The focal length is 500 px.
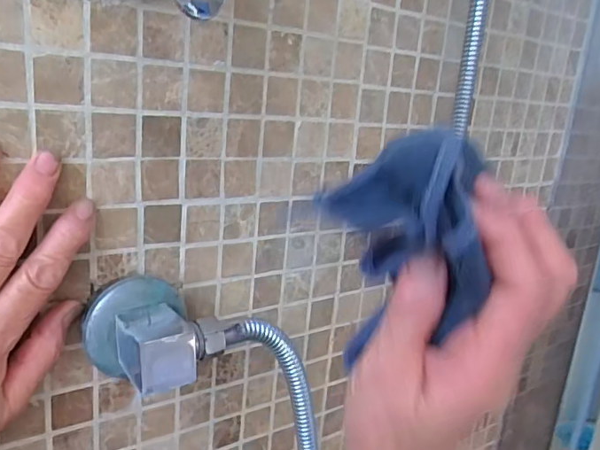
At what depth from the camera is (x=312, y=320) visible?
401 millimetres

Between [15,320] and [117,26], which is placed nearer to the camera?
[15,320]

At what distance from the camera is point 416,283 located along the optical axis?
22.7 cm

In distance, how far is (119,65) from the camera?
0.262 meters

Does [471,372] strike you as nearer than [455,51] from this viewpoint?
Yes

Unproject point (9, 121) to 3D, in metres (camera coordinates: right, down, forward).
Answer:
(-0.145, -0.052, 0.238)

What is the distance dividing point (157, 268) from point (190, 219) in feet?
0.122

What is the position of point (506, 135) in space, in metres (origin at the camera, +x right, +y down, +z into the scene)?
(0.194, -0.084, 0.487)

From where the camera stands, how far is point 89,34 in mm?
250

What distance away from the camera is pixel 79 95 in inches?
10.02

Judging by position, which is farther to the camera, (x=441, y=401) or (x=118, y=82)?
(x=118, y=82)

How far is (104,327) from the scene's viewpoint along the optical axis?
0.891 feet

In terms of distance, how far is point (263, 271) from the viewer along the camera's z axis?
1.182 ft

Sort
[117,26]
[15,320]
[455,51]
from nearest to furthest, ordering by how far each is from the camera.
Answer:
[15,320], [117,26], [455,51]

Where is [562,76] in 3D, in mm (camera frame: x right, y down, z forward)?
(258, -147, 513)

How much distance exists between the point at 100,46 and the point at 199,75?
0.193 ft

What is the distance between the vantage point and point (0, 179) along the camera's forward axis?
0.791ft

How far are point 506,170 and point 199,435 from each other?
37.6 centimetres

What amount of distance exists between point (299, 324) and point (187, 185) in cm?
15.5

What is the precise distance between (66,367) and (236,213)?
0.141m

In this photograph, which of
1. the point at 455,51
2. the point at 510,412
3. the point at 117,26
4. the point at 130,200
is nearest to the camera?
the point at 117,26

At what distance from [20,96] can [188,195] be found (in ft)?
0.351

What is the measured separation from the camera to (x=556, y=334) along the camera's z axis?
0.670m
